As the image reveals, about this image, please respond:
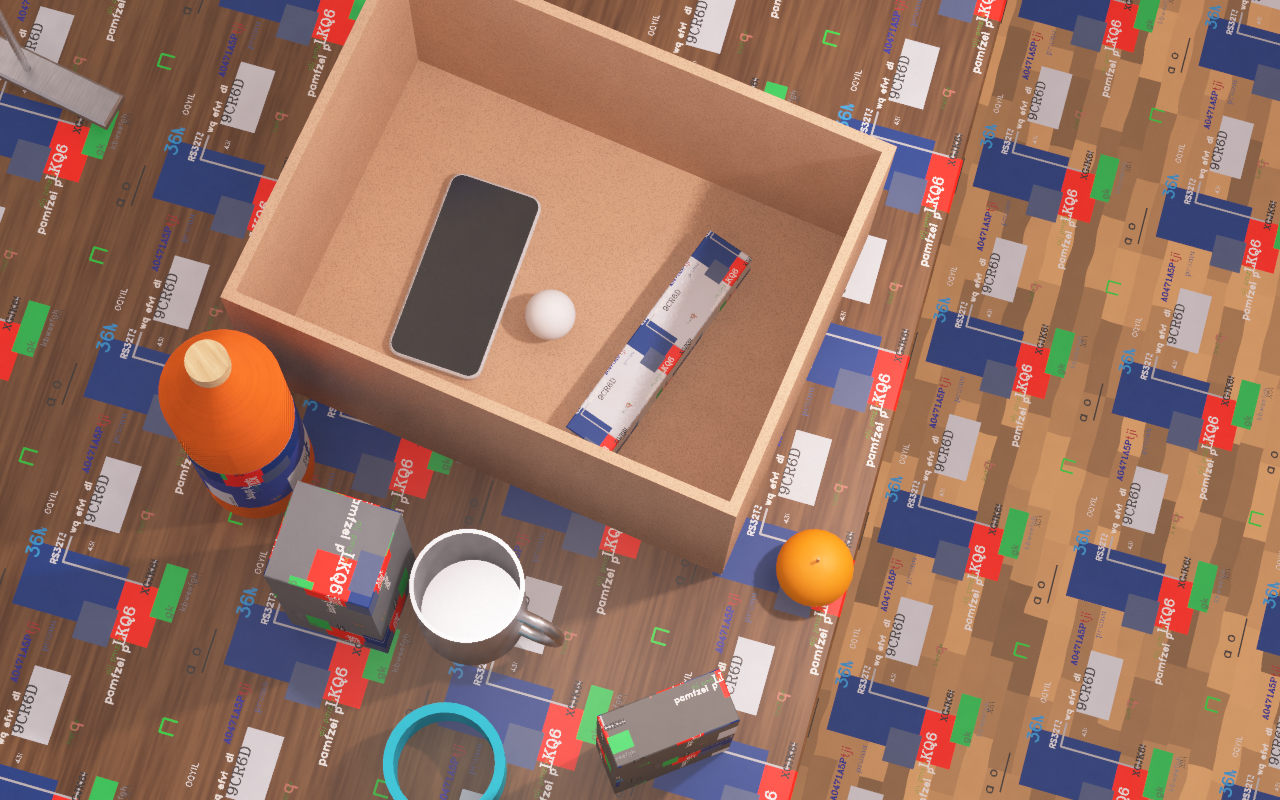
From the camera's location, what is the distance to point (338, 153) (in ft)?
7.00

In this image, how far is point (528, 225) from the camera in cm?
223.4

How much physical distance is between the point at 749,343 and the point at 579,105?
0.23m

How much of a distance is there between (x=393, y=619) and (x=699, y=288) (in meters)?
0.35

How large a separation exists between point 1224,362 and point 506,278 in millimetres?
1052

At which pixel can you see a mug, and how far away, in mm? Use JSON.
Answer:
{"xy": [474, 599], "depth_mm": 2167}

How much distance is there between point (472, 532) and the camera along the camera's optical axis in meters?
2.07

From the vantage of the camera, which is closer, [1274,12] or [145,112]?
[145,112]

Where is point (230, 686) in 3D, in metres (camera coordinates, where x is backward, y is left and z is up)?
(-2.151, 0.314, -0.220)

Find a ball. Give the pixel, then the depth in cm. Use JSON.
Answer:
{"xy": [550, 314], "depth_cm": 218.5}

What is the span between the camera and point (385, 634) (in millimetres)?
2105

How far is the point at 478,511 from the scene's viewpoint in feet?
7.18

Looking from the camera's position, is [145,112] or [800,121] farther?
[145,112]

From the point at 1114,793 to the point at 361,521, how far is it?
1.16m

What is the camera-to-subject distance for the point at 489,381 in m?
2.21

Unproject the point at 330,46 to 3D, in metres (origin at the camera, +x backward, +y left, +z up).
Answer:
(-2.280, 0.252, 0.288)

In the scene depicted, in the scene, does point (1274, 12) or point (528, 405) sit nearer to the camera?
point (528, 405)

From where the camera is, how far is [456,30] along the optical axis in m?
2.17

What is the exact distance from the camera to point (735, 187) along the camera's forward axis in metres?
2.24
